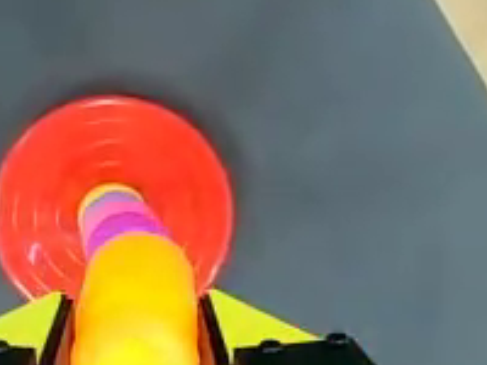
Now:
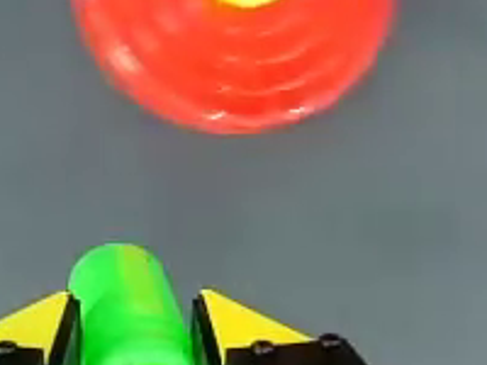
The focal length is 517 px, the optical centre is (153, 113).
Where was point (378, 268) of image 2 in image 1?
out of view
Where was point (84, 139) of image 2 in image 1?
hidden
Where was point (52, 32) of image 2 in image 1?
out of view
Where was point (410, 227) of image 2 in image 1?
hidden
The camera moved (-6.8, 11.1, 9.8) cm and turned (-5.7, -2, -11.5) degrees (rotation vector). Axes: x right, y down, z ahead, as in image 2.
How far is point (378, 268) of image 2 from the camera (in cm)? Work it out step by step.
Same point in image 1: out of view, so can't triangulate
Estimated depth ≈ 28.9 cm
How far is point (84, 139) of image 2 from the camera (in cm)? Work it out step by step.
Same point in image 1: hidden, so can't triangulate
Estimated depth ≈ 26.9 cm
